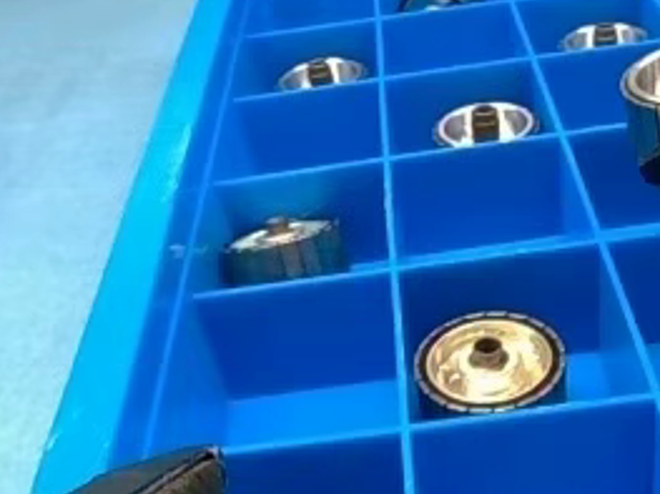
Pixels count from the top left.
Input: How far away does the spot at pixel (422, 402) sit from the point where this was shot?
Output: Somewhere near 0.215 metres.
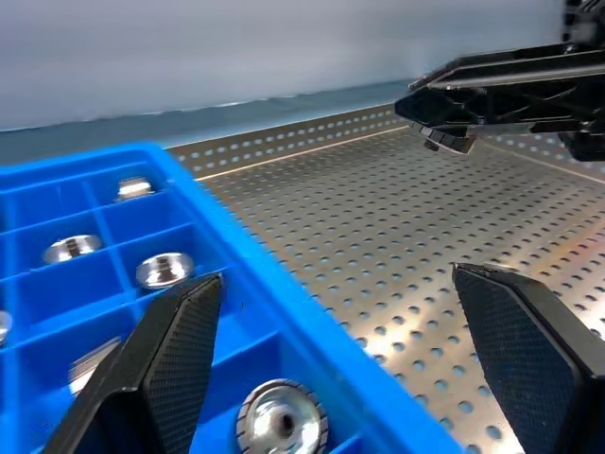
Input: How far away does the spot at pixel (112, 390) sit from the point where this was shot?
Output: Somewhere near 0.060 metres.
